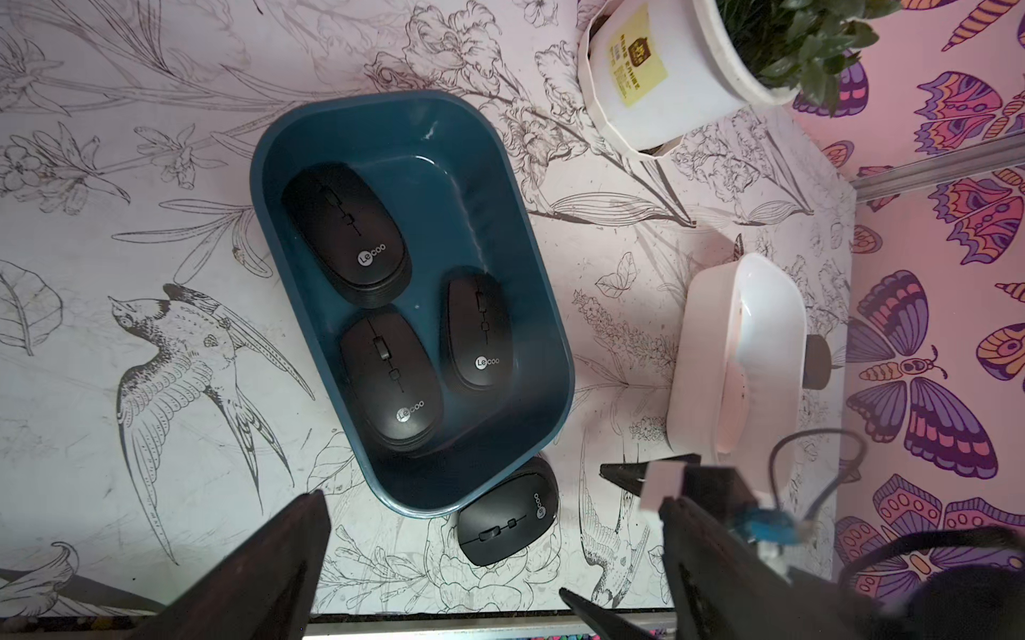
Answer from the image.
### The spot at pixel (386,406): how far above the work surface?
3.3 centimetres

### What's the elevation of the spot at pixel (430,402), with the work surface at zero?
3.1 centimetres

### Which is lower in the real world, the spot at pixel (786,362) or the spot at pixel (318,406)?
the spot at pixel (318,406)

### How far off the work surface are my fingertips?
20.0 centimetres

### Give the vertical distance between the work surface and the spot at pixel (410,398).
3.4 centimetres

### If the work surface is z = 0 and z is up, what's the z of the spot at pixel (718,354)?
6.0 centimetres

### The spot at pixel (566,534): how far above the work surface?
0.0 centimetres

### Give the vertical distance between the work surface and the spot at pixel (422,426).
3.3 centimetres

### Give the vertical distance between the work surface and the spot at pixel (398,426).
3.3 centimetres

